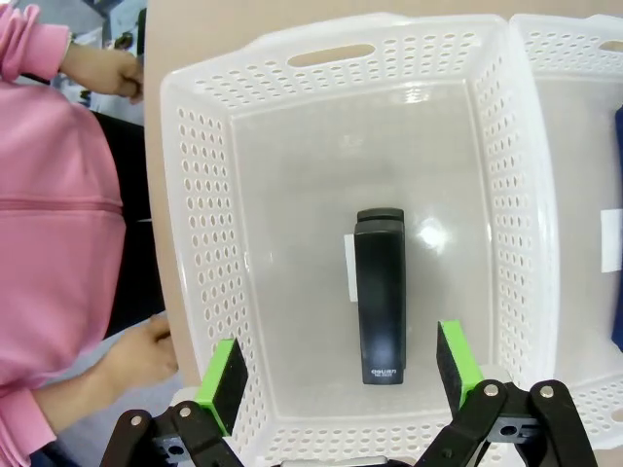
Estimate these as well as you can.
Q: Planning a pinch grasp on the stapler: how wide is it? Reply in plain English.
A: 1.1 inches, roughly.
